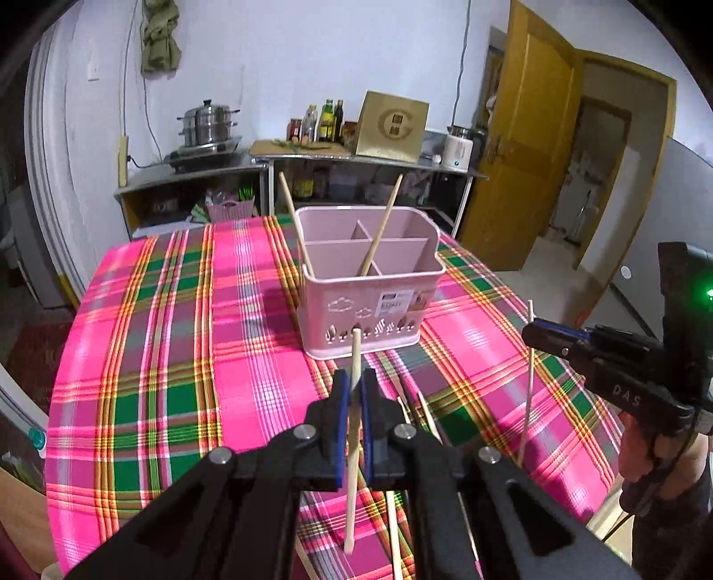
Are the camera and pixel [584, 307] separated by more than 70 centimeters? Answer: yep
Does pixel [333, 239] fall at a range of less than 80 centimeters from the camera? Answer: yep
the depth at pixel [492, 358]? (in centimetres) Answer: 33.1 centimeters
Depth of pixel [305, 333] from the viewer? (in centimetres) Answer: 32.0 centimeters
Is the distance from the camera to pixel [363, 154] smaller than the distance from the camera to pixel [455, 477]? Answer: nope
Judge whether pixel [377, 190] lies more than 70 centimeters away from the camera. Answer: yep
